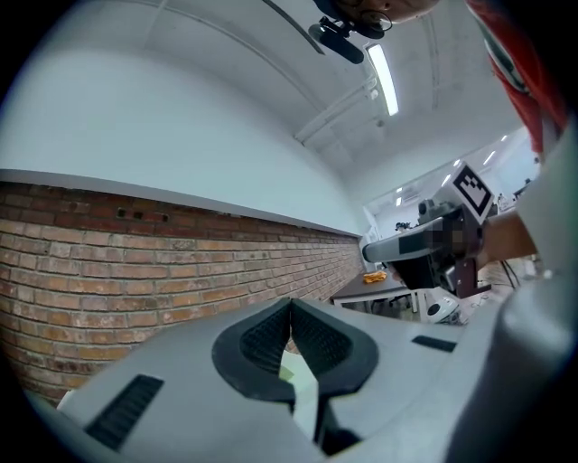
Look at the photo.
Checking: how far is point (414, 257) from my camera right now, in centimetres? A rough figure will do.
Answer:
about 11 centimetres
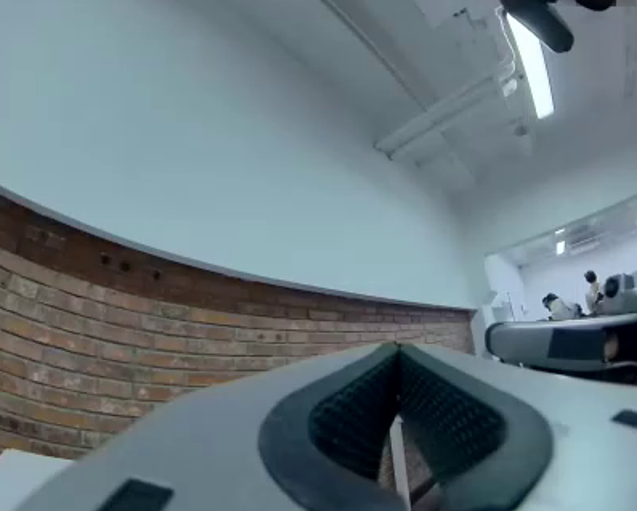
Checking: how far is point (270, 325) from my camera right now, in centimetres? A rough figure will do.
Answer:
about 114 centimetres
